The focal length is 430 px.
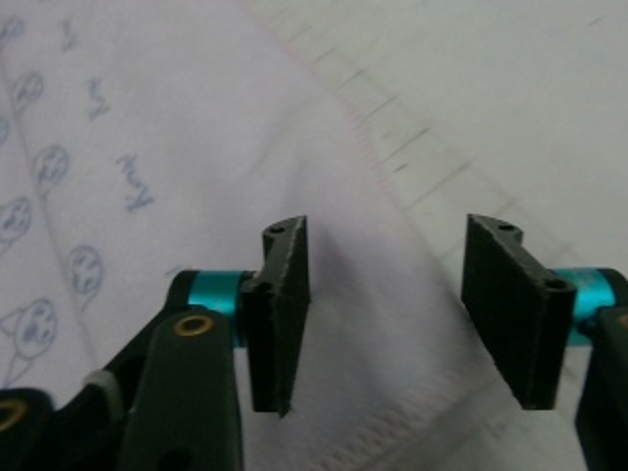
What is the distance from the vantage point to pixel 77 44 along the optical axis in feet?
0.737

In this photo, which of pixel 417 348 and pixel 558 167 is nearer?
pixel 417 348

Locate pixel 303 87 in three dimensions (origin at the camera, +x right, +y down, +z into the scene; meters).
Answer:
(-0.004, -0.064, 0.184)

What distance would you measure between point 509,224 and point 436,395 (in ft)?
0.152

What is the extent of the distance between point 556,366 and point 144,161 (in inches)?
6.19

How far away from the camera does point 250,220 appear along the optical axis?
0.141 metres

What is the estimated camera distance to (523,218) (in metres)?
0.140

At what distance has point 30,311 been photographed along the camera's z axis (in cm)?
16.5

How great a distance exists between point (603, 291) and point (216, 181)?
0.124 meters

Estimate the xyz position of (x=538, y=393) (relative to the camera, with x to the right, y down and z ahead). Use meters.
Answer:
(0.038, 0.027, 0.069)

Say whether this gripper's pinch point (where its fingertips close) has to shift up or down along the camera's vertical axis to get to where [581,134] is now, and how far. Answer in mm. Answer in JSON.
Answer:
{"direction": "up", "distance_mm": 43}

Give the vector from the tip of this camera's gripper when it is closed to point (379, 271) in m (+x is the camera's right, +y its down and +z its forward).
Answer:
(0.001, 0.003, 0.001)

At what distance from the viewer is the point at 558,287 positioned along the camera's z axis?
0.221 ft

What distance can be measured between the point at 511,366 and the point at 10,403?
0.251 ft

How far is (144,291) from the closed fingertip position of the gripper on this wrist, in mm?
79

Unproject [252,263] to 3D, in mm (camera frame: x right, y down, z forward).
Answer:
(-19, 9, 133)

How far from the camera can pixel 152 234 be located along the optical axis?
0.503ft

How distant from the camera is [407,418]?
0.363ft

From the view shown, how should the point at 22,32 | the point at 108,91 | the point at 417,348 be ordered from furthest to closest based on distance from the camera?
the point at 22,32 > the point at 108,91 > the point at 417,348

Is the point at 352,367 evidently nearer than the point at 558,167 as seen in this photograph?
Yes

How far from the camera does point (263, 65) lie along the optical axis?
19.4cm

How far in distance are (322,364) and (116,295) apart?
80 mm

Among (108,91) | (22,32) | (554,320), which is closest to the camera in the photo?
(554,320)

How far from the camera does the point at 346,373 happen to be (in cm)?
10.4

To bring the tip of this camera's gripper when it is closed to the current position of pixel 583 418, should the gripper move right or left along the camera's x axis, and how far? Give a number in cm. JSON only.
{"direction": "right", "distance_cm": 2.8}

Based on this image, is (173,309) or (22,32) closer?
(173,309)

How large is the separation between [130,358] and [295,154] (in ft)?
0.358
